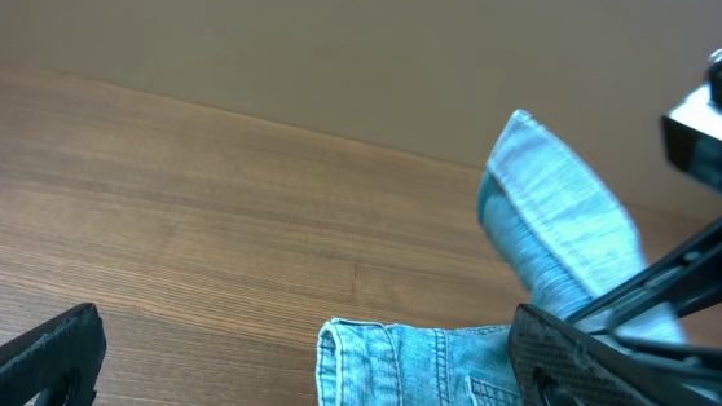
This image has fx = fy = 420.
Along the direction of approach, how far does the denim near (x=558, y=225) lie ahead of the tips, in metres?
around 0.076 metres

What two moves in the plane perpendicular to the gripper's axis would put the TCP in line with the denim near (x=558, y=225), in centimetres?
10.3 centimetres right, then 2.2 centimetres down

